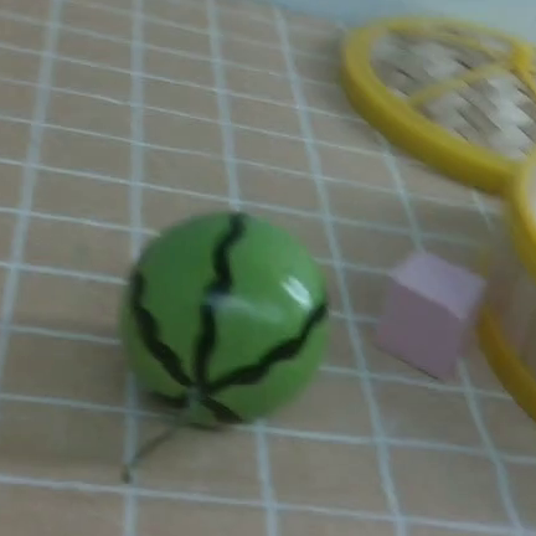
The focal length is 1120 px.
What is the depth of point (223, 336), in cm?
38.2
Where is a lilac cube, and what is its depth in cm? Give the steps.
Position in the image: (432, 300)
Edges: (408, 362), (448, 262)
Size in pixels = sqrt((448 - 408)^2 + (362 - 262)^2) = 108 px
Real size ≈ 4.8 cm
Distance = focal length * real size / size in pixels = 1120 * 4.8 / 108 = 49.8 cm
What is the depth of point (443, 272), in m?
0.495
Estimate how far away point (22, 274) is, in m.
0.459
